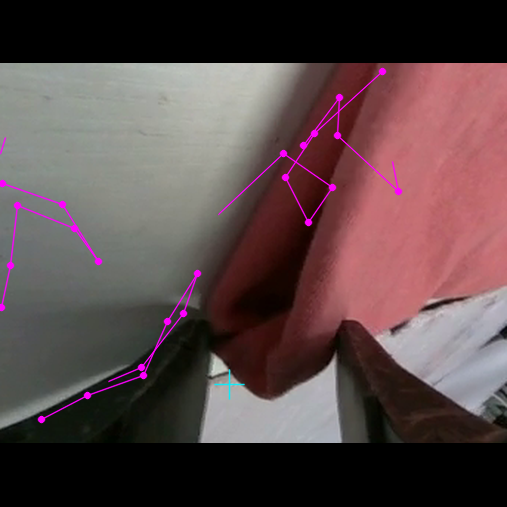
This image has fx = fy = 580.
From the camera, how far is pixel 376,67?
about 10.3 cm
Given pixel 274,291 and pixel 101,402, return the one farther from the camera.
pixel 274,291
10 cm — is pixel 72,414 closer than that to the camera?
yes
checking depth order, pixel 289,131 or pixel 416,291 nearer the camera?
pixel 289,131
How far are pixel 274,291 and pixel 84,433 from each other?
about 7.0 cm
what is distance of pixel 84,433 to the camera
about 7.5 cm
